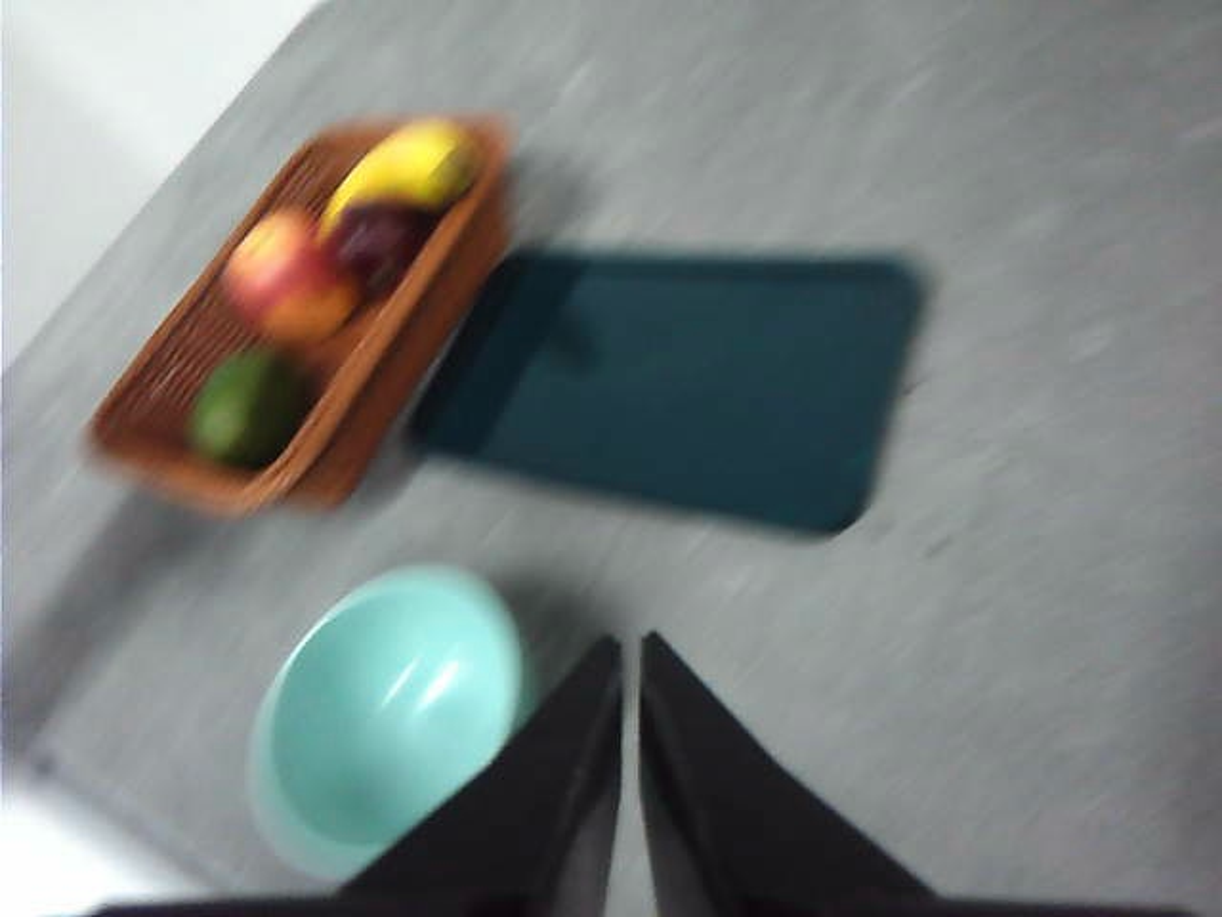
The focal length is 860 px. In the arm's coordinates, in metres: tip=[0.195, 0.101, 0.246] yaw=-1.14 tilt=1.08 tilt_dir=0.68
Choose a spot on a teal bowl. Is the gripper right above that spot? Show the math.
Teal bowl: pixel (396, 698)
Where the gripper would land: below the picture
Error right in the picture ≈ -0.207 m
Error up in the picture ≈ 0.102 m
Picture right, in the arm's axes = (cos(yaw), sin(yaw)) = (cos(-1.14), sin(-1.14)) = (0.418, -0.909)
Picture up, in the arm's axes = (-sin(yaw), cos(yaw)) = (0.909, 0.418)
Move = error right × picture right + error up × picture up = -0.207 × (0.418, -0.909) + 0.102 × (0.909, 0.418) = (0.006, 0.231) m
Goal = tip + move = (0.195, 0.101) + (0.006, 0.231) = (0.201, 0.332) m
Distance to move = √(0.006² + 0.231²) = 0.231 m
Lined up (within 0.02 m)? 0.231 ≥ 0.02, so no
